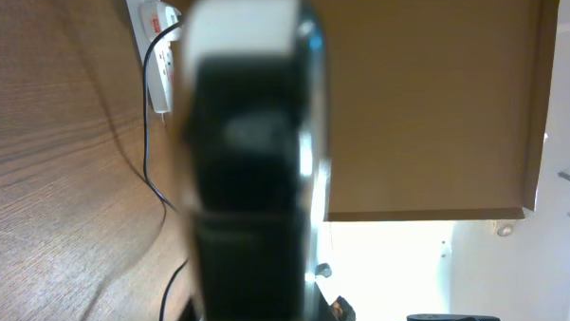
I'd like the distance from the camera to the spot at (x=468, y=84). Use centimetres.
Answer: 75.8
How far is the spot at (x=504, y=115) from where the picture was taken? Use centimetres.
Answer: 77.1
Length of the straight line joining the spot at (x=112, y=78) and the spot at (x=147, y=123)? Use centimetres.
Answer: 8.1
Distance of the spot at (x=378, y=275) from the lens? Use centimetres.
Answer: 290.5
